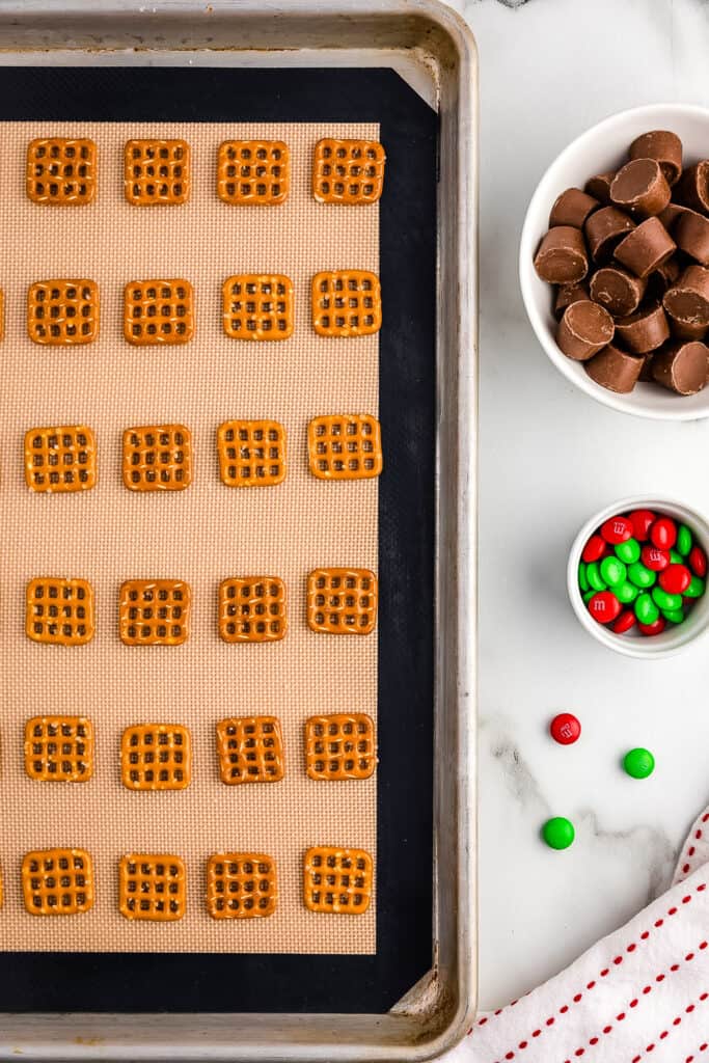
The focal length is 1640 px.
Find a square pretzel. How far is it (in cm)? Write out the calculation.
Pixel: (345, 446)
Edges: (308, 444), (381, 448)
Size in the image = sqrt((381 - 308)^2 + (448 - 444)^2) = 73 px
Actual size: about 3.1 cm
Depth = focal length * actual size / size in the image = 1640 * 3.1 / 73 = 69.6 cm
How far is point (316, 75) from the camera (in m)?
0.717
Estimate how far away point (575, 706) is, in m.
0.730
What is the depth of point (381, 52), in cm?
71.5
